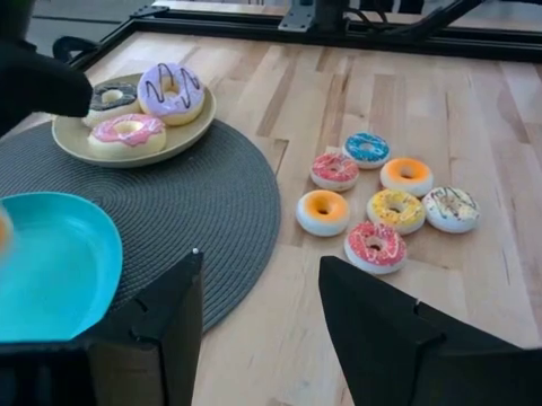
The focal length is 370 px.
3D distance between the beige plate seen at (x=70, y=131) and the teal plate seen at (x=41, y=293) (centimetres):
22.2
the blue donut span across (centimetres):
4.6
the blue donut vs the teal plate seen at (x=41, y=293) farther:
blue donut
